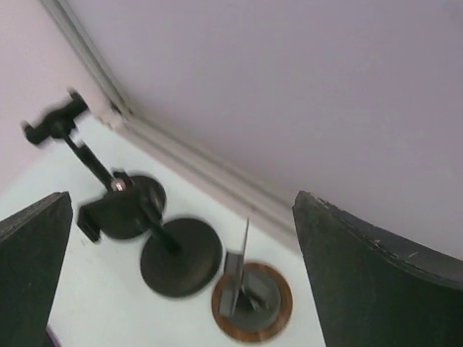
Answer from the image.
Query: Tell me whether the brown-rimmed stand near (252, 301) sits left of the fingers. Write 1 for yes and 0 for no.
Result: 0
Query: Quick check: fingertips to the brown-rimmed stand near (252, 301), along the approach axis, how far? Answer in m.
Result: Close to 0.061 m.
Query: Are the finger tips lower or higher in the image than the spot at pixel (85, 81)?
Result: The finger tips are lower in the image.
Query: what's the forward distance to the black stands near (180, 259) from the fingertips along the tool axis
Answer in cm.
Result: Still 12.3 cm.
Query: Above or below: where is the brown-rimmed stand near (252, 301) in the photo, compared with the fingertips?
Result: In the photo, the brown-rimmed stand near (252, 301) is below the fingertips.
